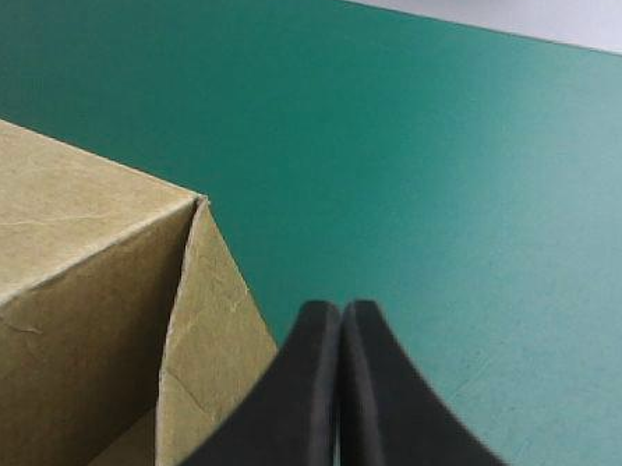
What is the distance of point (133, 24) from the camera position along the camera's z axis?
64.1 centimetres

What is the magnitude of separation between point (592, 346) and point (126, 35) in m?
0.475

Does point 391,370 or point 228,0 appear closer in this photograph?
point 391,370

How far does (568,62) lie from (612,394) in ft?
0.942

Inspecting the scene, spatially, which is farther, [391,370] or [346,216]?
[346,216]

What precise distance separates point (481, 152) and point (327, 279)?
0.501 ft

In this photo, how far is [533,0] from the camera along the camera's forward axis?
5.746 feet

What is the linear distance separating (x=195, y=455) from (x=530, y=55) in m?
0.546

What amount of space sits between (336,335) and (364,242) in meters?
0.352

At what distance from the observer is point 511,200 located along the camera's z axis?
46.3 centimetres

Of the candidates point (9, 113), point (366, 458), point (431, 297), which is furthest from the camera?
point (9, 113)

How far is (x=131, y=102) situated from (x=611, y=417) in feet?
1.375

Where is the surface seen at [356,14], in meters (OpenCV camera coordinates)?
(0.042, -0.201, 0.618)

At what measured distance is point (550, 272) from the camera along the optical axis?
0.425 m

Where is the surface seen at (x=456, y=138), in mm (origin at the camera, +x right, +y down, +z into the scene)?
(108, -70, 505)

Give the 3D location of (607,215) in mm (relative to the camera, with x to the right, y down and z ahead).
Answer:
(193, -11, 447)

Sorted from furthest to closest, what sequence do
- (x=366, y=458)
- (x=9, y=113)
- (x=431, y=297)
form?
(x=9, y=113) > (x=431, y=297) > (x=366, y=458)

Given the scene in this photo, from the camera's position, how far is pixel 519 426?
0.371 meters

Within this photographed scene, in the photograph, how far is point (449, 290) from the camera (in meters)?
0.425

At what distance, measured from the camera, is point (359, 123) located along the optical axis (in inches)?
20.73

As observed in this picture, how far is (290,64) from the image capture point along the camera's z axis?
1.905 feet

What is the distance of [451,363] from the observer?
396 millimetres
